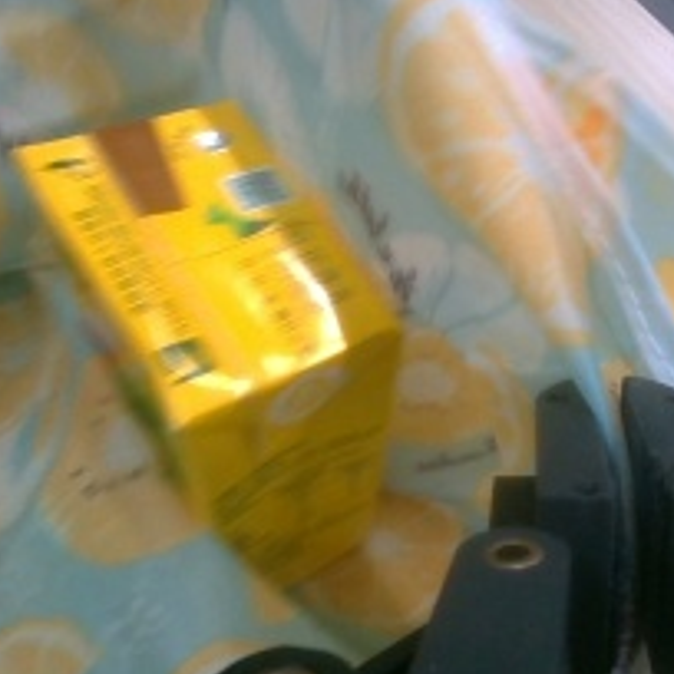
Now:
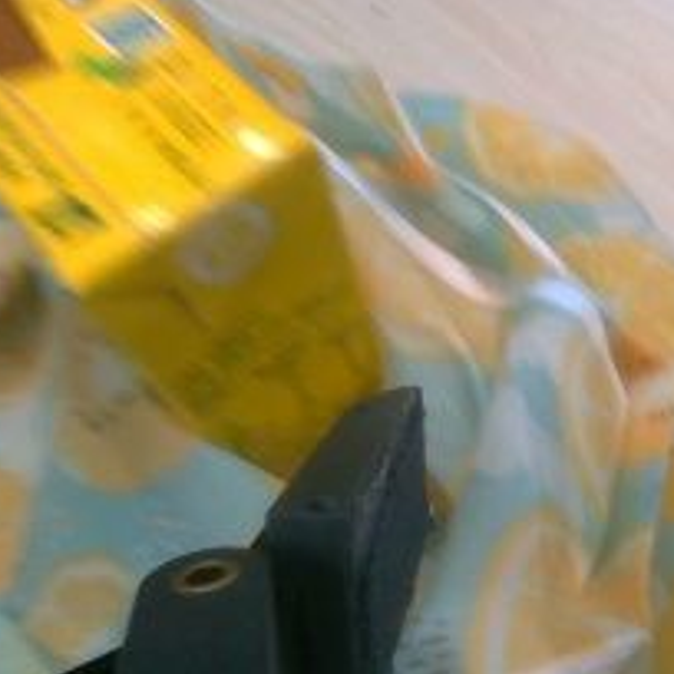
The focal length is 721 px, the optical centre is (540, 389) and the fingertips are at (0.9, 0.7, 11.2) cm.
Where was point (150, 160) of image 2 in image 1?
[260, 311]
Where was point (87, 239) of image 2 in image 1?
[191, 375]
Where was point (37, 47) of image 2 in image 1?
[171, 180]
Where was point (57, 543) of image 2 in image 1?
[19, 599]
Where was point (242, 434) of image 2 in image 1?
[243, 539]
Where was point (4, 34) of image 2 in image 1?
[145, 160]
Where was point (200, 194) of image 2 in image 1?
[301, 352]
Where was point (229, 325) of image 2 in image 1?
[274, 453]
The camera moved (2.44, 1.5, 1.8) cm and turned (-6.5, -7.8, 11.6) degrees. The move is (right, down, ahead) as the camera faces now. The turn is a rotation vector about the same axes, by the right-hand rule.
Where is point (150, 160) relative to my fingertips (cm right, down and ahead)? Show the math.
Match in image 1: (260, 311)
Lens distortion: small
With the camera's turn undone = (260, 311) rotated by (6.5, 7.8, -11.6) degrees = (347, 280)
Parallax in x = 347 - 150 = 197 px
Pixels from centre = 347 - 540 = -193 px
Depth = (focal length · move right - pixels from centre · move ahead) / parallax = (721 · 2.44 - (-193) · 1.8) / 197 = (1759.24 - (-347.4)) / 197 = 2106.64 / 197 = 10.7 cm
Right of the camera = (x - centre x) · depth / focal length = (150 - 540) · 10.7 / 721 = -5.8 cm
Down from the camera = (y - centre y) · depth / focal length = (160 - 389) · 10.7 / 721 = -3.4 cm
Offset = (right, down, depth) - fingertips = (-5.8, -3.4, 10.7) - (0.9, 0.7, 11.2) = (-6.7, -4.1, -0.5) cm
Between the fingers? no
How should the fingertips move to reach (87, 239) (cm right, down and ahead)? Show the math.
Match in image 1: (191, 375)
Lens distortion: small
With the camera's turn undone = (191, 375) rotated by (6.5, 7.8, -11.6) degrees = (300, 354)
Parallax in x = 300 - 87 = 213 px
Pixels from centre = 300 - 540 = -240 px
Depth = (focal length · move right - pixels from centre · move ahead) / parallax = (721 · 2.44 - (-240) · 1.8) / 213 = (1759.24 - (-432)) / 213 = 2191.24 / 213 = 10.3 cm
Right of the camera = (x - centre x) · depth / focal length = (87 - 540) · 10.3 / 721 = -6.5 cm
Down from the camera = (y - centre y) · depth / focal length = (239 - 389) · 10.3 / 721 = -2.1 cm
Offset = (right, down, depth) - fingertips = (-6.5, -2.1, 10.3) - (0.9, 0.7, 11.2) = (-7.4, -2.8, -0.9) cm
Between the fingers? no
